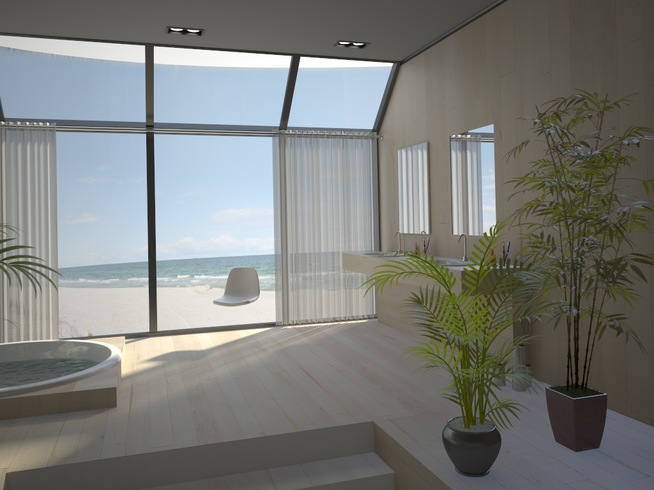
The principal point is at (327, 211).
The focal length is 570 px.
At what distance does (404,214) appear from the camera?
5786mm

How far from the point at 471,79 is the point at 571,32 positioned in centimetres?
114

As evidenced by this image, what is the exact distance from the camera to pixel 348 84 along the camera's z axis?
1641 centimetres

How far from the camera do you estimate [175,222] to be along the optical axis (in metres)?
15.7

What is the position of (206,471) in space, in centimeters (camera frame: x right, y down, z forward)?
(-61, 133, 289)

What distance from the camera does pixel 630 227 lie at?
265 centimetres

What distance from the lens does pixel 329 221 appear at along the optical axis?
617 cm

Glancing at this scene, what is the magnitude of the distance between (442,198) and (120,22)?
309 cm

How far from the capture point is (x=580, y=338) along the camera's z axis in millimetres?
3501

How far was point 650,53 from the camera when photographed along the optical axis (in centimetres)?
299

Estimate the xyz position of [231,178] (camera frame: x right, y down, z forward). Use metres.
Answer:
(-2.71, -0.91, 16.07)

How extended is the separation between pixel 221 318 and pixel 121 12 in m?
12.6

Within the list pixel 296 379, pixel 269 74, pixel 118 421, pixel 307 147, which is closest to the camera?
pixel 118 421

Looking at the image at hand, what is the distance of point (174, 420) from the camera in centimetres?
326

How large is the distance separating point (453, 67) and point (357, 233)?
218cm

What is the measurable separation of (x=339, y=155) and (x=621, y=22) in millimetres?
3444

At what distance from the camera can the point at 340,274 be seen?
20.2 feet

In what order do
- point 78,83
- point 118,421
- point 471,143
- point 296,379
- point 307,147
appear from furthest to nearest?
point 78,83, point 307,147, point 471,143, point 296,379, point 118,421

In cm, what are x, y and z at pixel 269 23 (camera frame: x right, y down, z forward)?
(-47, -154, 462)

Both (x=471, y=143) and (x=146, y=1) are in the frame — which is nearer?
(x=146, y=1)

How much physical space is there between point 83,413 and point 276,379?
1281 millimetres

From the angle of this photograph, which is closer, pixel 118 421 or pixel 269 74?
pixel 118 421

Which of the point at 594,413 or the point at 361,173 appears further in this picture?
the point at 361,173
